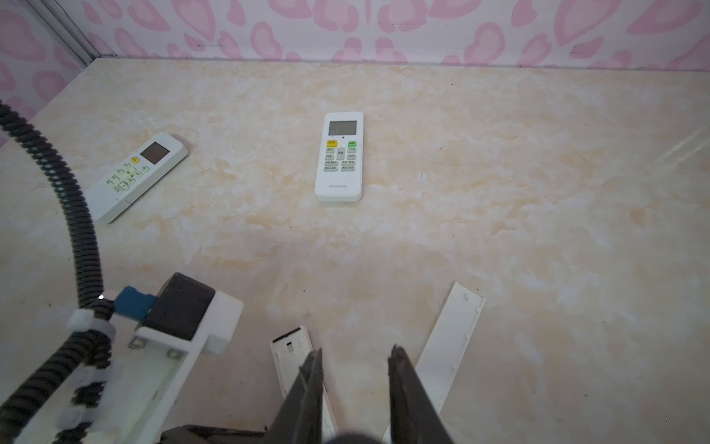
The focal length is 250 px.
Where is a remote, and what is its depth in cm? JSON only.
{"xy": [338, 174], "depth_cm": 29.1}
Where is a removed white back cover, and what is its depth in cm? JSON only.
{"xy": [445, 349], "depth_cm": 21.3}
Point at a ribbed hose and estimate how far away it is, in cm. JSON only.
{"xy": [87, 346], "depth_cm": 11.1}
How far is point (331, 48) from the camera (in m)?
0.445
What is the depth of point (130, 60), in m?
0.482
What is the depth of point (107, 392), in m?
0.118
